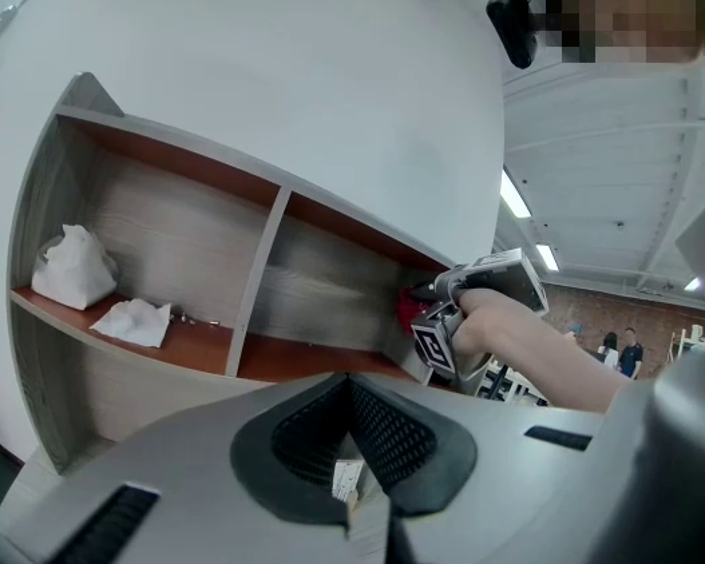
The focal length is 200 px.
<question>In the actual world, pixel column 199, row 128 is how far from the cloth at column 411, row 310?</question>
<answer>~460 mm</answer>
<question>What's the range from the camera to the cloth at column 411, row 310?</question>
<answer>The depth is 341 mm.</answer>
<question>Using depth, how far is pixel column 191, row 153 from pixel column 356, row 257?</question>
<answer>About 298 mm apart.</answer>
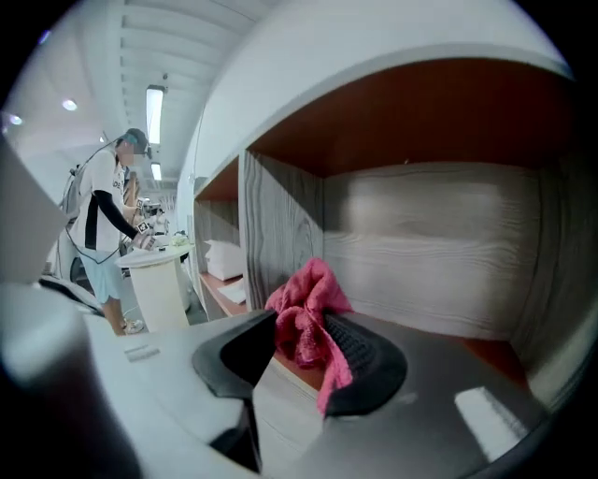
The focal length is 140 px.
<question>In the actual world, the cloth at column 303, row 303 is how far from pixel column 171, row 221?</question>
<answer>~4812 mm</answer>
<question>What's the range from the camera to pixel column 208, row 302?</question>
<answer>The depth is 358 mm.</answer>
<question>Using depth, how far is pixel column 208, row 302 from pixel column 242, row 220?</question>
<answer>About 381 mm apart.</answer>
